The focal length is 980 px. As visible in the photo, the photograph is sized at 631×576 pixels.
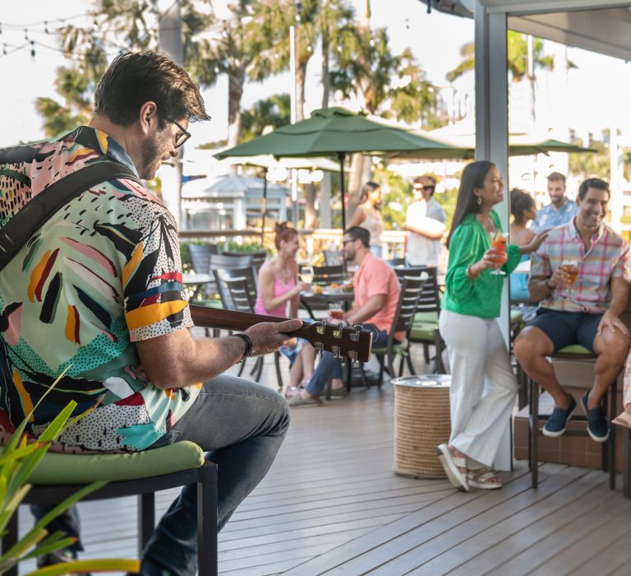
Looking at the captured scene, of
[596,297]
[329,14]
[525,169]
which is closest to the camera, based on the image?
[596,297]

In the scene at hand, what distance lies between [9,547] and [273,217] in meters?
49.6

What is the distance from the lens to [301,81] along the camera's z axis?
1210 inches

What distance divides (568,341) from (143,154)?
307cm

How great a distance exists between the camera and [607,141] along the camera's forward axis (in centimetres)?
507

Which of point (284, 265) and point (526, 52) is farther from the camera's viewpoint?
point (284, 265)

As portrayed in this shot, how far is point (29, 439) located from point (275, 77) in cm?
3605

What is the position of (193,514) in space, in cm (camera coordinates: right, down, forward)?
(-31, 58, 251)

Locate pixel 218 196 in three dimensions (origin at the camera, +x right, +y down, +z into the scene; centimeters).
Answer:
(-383, -361, 3859)

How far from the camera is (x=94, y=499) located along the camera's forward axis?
6.98 ft

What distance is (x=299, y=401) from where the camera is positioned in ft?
23.5

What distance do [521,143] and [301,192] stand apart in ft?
159

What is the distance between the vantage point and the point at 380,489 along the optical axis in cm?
480

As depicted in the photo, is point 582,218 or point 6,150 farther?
point 582,218

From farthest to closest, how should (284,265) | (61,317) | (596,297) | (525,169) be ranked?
1. (284,265)
2. (525,169)
3. (596,297)
4. (61,317)

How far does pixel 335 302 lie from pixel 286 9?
25.4 meters

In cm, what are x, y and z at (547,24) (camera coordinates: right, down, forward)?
(122, -138, 514)

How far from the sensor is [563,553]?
12.5 feet

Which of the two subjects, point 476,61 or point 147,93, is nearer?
point 147,93

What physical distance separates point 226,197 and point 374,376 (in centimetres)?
3306

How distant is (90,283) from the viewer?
216 centimetres

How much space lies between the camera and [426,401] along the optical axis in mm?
5008

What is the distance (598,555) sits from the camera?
150 inches
